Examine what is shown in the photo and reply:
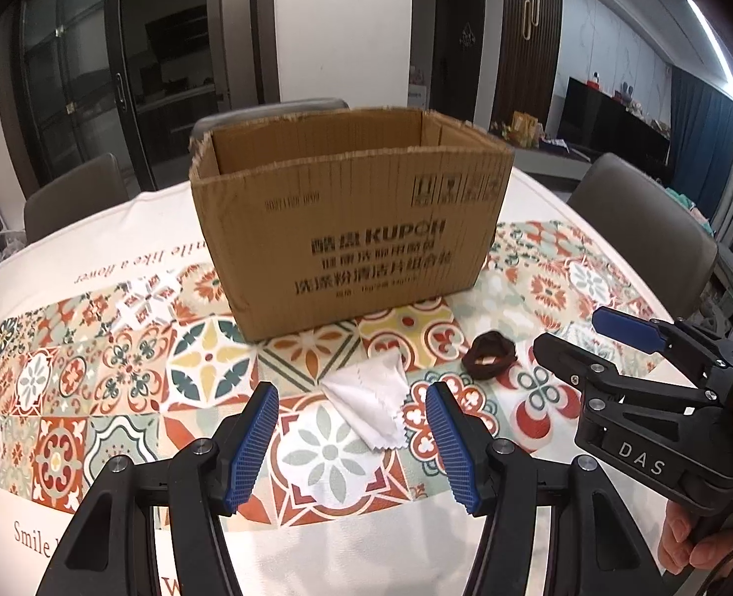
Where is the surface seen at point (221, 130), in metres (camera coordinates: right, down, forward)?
(-0.135, -0.160, 0.233)

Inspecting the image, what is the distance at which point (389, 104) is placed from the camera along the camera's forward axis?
122.9 cm

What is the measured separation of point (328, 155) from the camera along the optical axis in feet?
0.966

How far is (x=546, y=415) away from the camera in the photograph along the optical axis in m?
0.209

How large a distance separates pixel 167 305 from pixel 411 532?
1.024 ft

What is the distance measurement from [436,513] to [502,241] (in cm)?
33.6

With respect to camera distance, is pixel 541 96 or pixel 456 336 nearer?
pixel 456 336

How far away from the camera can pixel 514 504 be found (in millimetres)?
53

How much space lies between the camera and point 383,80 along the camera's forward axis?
1135mm

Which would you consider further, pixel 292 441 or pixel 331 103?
pixel 331 103

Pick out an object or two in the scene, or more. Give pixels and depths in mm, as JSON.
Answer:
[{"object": "white cloth", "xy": [368, 403], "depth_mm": 196}, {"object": "open cardboard box", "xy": [351, 231], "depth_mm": 201}]

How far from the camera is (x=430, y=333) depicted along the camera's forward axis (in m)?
0.267

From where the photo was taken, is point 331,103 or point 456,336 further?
point 331,103

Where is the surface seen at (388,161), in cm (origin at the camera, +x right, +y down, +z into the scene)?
(1.4, -8.3, 17.2)

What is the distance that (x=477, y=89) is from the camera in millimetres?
2154

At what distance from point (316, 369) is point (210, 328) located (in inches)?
4.50

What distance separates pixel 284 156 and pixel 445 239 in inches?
7.06

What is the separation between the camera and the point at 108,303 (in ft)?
0.913
